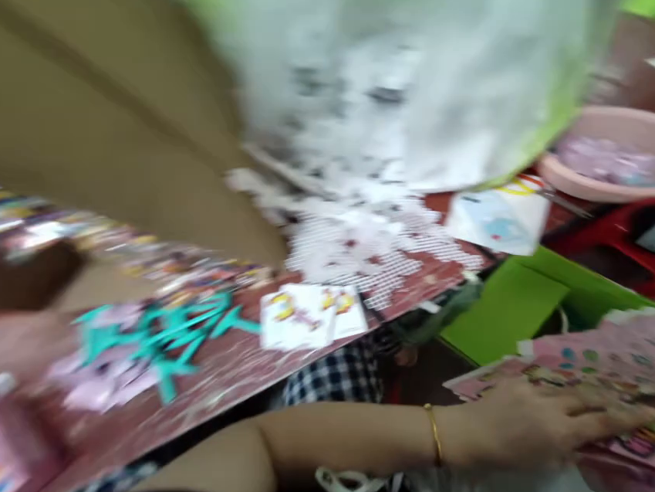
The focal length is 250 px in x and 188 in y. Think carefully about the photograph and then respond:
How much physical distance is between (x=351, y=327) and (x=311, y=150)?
40.0 centimetres

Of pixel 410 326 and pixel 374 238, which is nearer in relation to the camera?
pixel 374 238

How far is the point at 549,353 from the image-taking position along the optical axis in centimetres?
29.9

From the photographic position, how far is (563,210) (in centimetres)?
31.5

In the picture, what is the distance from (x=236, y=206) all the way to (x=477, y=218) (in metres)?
0.38

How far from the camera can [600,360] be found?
24.2cm

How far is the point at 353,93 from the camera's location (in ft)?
1.11

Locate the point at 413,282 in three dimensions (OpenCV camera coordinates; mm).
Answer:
(134, 79, 378)

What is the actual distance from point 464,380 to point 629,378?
190mm

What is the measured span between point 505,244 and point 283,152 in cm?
44.1

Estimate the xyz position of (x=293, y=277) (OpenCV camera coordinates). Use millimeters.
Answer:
(-50, 67, 450)

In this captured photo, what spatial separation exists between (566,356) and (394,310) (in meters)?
0.27

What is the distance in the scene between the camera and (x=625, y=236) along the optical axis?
390 mm

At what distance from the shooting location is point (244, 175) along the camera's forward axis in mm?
427

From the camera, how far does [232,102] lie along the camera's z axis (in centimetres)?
43.5

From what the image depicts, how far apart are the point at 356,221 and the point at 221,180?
0.658ft

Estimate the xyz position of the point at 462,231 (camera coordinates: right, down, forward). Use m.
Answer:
(0.221, -0.032, 0.367)

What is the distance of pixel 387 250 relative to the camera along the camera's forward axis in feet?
1.30

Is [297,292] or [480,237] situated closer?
[480,237]

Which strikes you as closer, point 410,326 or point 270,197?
point 270,197

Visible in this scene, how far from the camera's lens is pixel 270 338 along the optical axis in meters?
0.42
